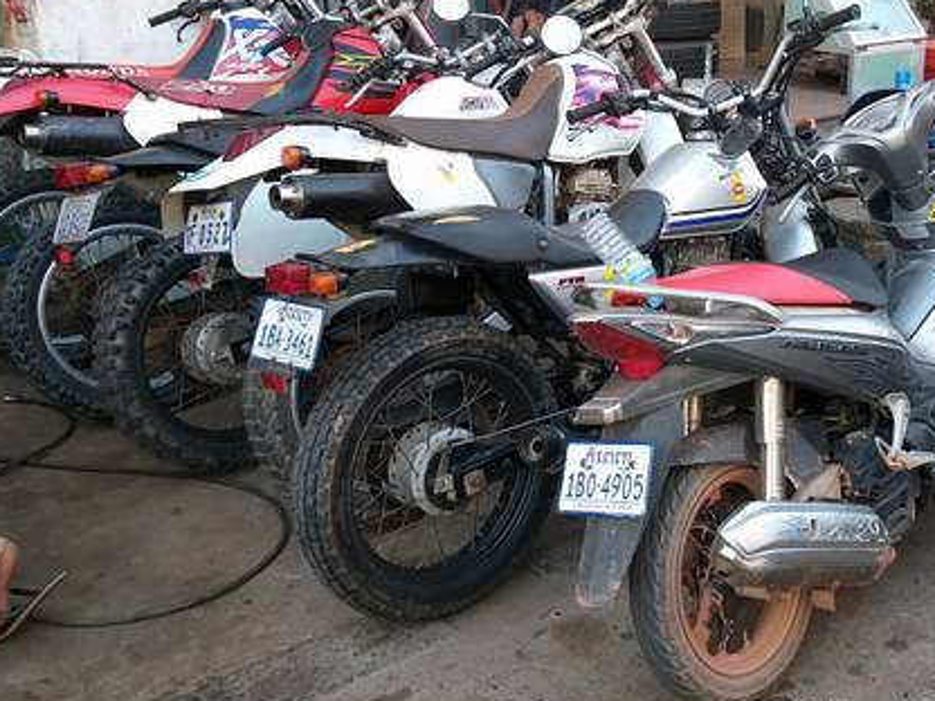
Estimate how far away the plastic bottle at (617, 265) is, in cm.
314.7
